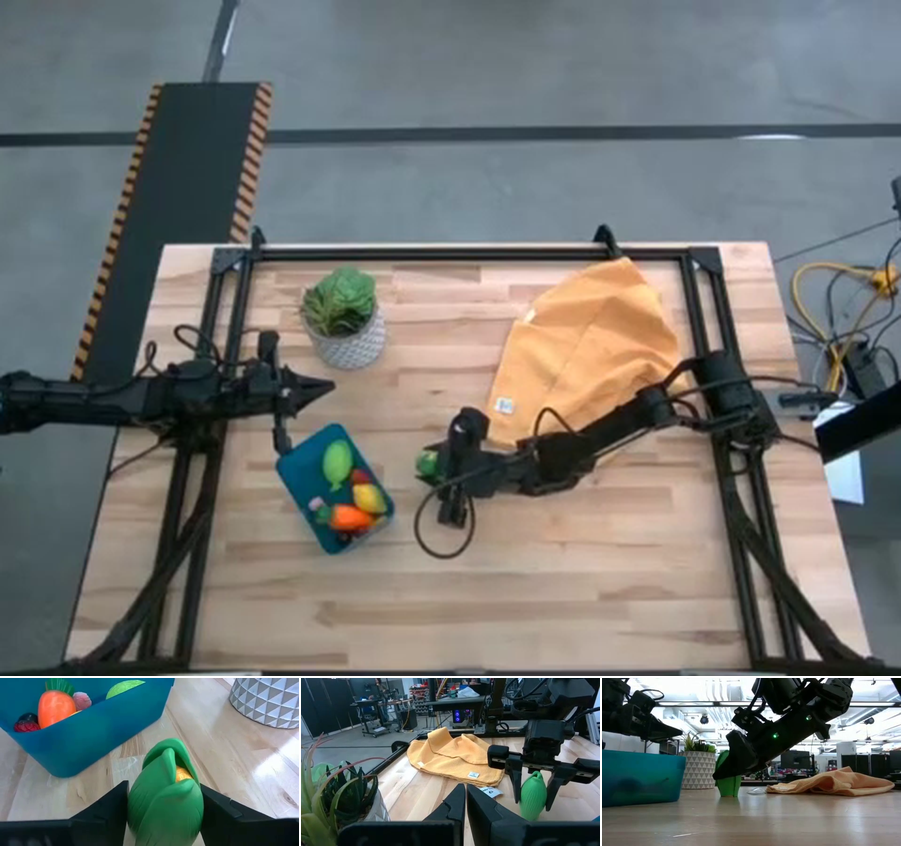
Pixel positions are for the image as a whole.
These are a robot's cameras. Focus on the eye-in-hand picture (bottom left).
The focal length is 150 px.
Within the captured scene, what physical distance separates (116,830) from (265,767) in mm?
190

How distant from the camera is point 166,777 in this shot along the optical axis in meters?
0.073

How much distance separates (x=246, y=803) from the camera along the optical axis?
5.77 inches

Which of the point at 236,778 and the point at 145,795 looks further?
the point at 236,778

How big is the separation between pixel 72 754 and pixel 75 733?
20 mm

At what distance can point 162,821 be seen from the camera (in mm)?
70

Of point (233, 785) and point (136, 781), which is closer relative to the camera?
point (136, 781)

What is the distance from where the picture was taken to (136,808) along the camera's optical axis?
0.078 meters

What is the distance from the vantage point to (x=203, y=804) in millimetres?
77

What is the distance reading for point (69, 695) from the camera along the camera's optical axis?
0.182 metres

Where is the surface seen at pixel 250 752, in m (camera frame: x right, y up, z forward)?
(0.131, 0.011, 0.193)

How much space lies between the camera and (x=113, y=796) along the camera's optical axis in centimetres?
7.7

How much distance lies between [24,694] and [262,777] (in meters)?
0.285

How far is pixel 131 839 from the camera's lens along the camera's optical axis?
11.9cm

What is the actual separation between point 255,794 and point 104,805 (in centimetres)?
15.6

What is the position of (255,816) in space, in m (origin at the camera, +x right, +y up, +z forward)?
(0.044, -0.022, 0.061)
